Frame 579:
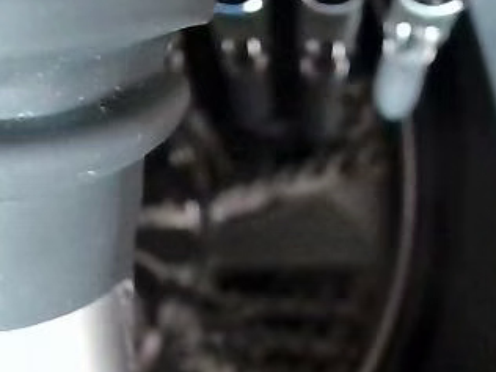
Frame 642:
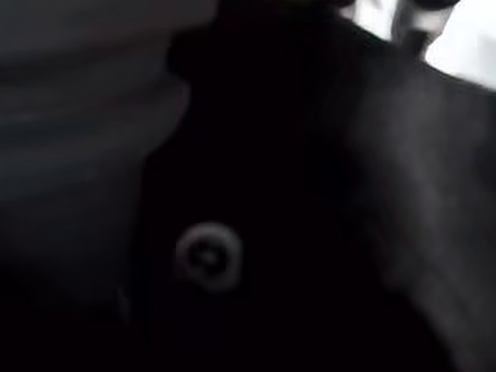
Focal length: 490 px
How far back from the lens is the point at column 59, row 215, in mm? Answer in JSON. {"value_mm": 61}
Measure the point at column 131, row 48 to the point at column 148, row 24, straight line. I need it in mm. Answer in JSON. {"value_mm": 3}
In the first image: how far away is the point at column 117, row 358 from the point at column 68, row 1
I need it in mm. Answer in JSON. {"value_mm": 43}
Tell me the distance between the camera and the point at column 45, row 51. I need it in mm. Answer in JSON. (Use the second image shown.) {"value_mm": 53}
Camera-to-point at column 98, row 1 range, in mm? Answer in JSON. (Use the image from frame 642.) {"value_mm": 54}
